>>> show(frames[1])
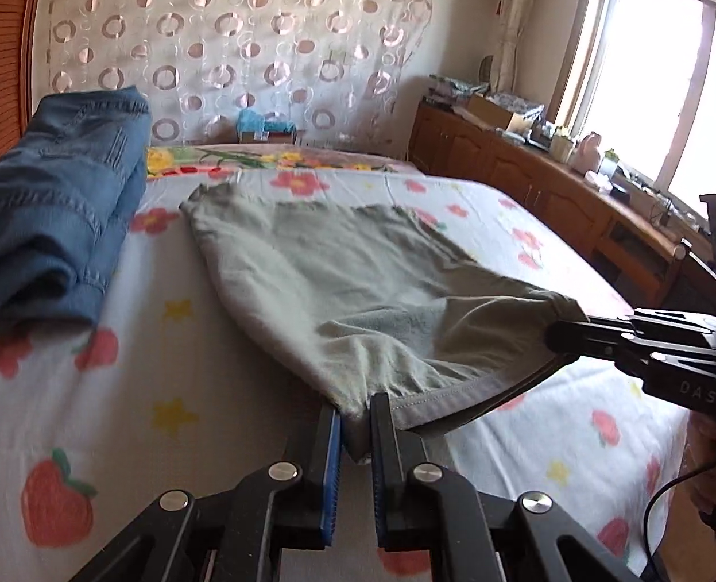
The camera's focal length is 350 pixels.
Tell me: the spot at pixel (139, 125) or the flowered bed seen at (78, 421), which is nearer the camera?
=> The flowered bed seen at (78, 421).
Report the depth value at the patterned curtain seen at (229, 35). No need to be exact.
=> About 124 centimeters.
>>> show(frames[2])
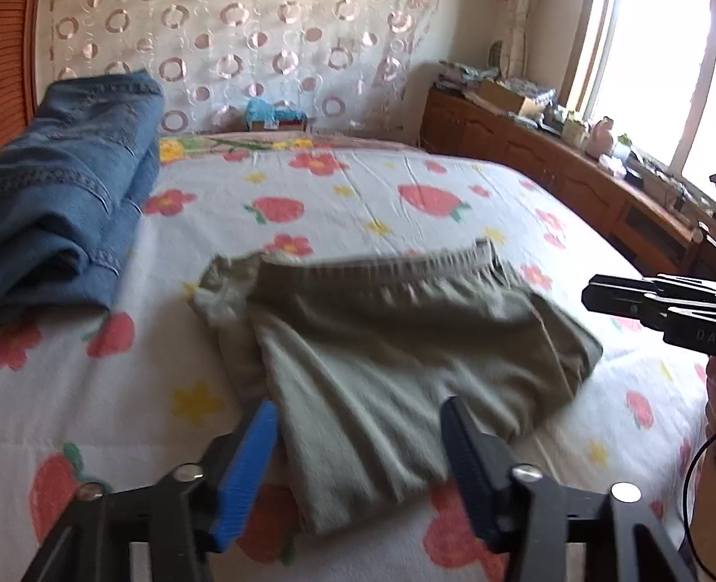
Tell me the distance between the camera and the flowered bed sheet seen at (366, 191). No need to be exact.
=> About 30 centimeters.
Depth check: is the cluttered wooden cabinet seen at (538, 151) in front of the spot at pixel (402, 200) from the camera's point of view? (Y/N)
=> N.
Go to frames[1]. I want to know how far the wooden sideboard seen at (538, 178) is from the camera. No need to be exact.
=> About 122 centimeters.
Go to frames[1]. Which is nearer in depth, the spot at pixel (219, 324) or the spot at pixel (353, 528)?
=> The spot at pixel (353, 528).
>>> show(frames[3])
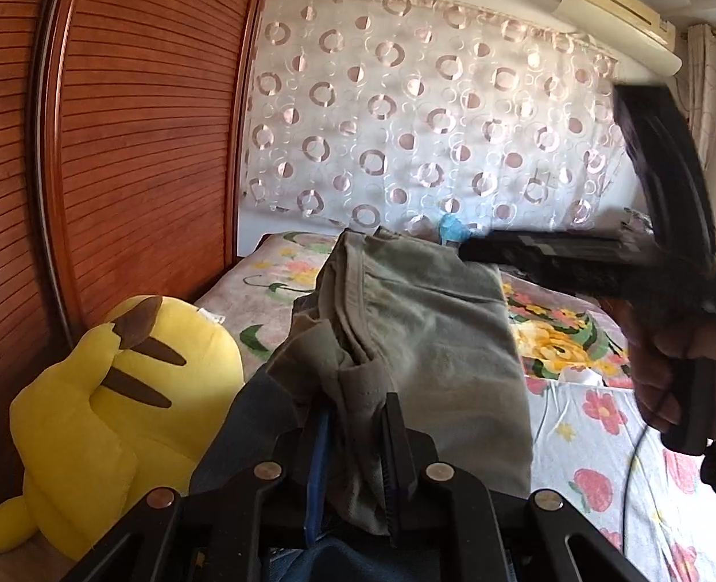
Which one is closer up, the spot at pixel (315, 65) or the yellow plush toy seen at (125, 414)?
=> The yellow plush toy seen at (125, 414).
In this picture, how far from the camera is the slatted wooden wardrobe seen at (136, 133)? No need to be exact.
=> About 46 centimeters.
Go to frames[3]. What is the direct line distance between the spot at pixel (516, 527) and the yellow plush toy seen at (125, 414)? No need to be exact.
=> About 33 centimeters.
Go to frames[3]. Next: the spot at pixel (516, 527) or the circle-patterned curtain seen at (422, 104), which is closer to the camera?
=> The spot at pixel (516, 527).
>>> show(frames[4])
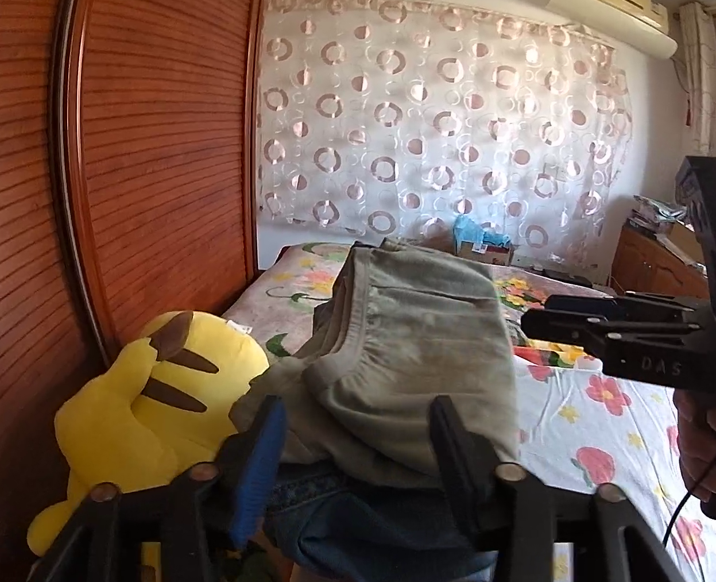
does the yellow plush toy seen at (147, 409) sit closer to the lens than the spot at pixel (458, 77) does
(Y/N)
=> Y.
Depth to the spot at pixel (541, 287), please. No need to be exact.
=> About 109 centimeters.
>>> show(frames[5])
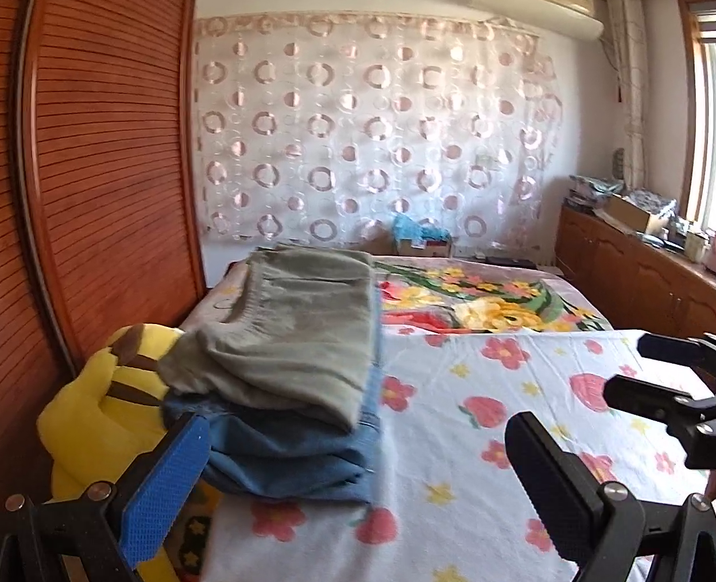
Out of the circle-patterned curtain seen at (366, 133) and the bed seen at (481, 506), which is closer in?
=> The bed.
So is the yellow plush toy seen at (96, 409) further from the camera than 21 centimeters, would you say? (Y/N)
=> Y.
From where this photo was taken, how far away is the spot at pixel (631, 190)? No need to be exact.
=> About 139 centimeters.
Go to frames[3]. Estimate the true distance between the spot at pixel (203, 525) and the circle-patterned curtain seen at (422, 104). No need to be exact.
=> About 169 centimeters.
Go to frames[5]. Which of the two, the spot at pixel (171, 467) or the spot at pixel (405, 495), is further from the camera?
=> The spot at pixel (405, 495).
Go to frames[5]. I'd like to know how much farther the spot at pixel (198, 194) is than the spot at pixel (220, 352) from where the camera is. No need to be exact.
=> About 150 centimeters.
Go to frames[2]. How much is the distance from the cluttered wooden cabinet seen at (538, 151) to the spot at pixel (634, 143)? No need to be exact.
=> About 53 centimeters.
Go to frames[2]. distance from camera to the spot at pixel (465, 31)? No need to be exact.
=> About 153 centimeters.
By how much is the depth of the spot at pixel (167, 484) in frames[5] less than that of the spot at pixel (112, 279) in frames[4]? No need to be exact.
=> 39 centimeters.
